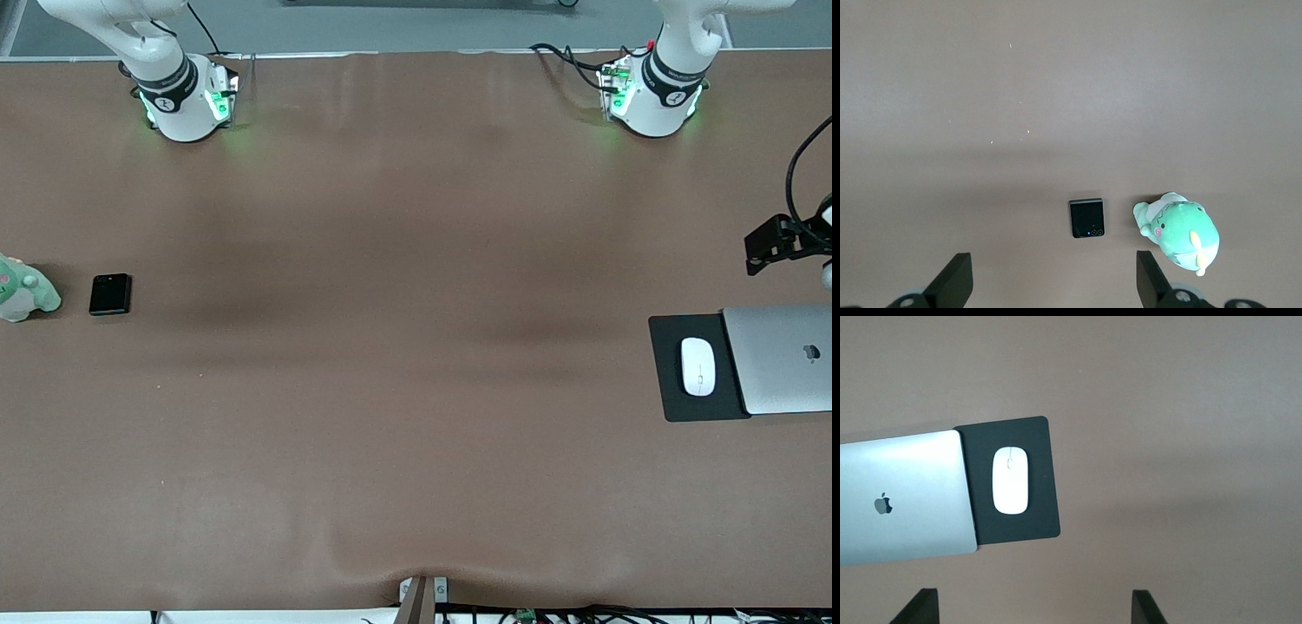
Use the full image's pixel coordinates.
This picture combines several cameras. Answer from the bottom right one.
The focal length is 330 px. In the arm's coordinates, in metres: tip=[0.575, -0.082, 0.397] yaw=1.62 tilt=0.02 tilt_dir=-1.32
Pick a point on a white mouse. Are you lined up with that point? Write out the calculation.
White mouse: at (1008, 480)
Spot straight below the gripper: (1054, 497)
Gap right in the image: about -0.073 m
Gap up in the image: about 0.033 m
Image right, in the arm's axes = (cos(yaw), sin(yaw)) = (cos(1.62), sin(1.62)) = (-0.049, 0.999)
Image up, in the arm's axes = (-sin(yaw), cos(yaw)) = (-0.999, -0.049)
Move = gap right * image right + gap up * image up = -0.073 * (-0.049, 0.999) + 0.033 * (-0.999, -0.049) = (-0.029, -0.075) m
Goal = tip + move = (0.575, -0.082) + (-0.029, -0.075) = (0.546, -0.157) m
Length of the move = sqrt((-0.029)^2 + (-0.075)^2) = 0.080 m
Lined up (within 0.02 m)? 0.080 >= 0.02, so no
